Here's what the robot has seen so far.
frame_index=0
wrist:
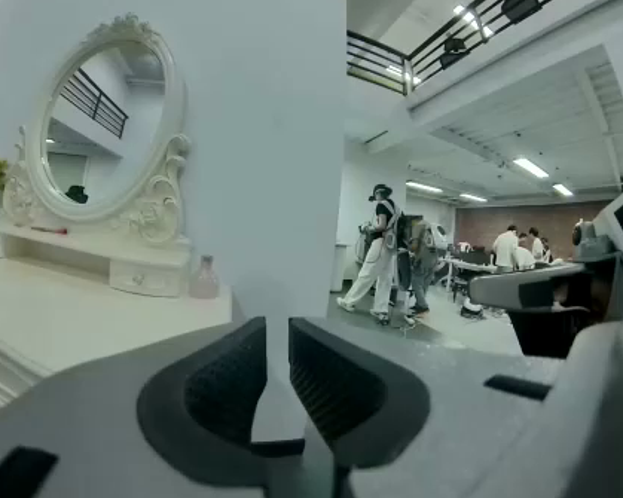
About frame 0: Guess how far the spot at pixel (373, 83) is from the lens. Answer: 247.8 centimeters
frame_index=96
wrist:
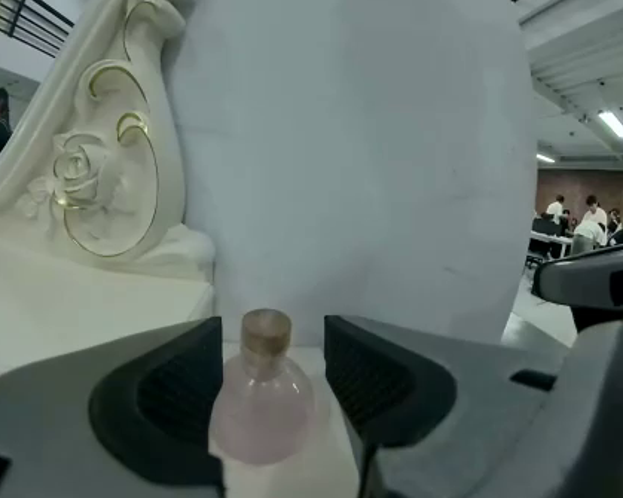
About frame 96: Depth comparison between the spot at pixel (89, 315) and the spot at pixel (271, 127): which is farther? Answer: The spot at pixel (271, 127)
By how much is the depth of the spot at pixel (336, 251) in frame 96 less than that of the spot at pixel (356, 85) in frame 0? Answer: 215.7 centimeters
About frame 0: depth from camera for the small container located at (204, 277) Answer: 50.5 centimeters
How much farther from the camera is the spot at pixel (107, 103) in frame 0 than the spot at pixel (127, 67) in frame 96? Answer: 34.2 centimeters
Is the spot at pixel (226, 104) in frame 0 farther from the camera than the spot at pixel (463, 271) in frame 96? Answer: Yes
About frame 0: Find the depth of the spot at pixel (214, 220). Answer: 60.2 centimeters
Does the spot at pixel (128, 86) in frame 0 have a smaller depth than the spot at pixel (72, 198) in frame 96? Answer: No
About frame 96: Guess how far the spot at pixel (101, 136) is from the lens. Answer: 12.8 centimeters
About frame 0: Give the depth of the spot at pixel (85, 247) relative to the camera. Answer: 37.6 centimeters
